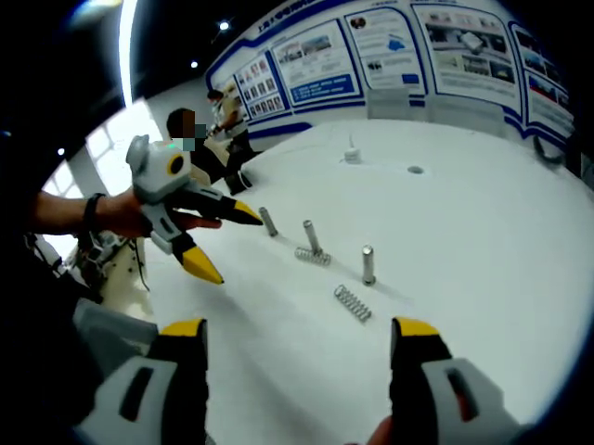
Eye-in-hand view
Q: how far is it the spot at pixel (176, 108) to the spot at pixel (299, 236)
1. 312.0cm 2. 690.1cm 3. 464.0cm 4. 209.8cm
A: 3
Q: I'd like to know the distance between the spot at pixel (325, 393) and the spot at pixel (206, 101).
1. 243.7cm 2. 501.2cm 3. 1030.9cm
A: 2
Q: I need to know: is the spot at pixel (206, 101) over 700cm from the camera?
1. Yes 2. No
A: 2
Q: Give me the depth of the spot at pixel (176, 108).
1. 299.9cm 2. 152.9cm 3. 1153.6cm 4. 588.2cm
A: 1
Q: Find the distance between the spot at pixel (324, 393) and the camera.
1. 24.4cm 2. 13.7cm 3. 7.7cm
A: 2
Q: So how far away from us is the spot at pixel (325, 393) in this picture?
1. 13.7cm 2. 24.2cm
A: 1
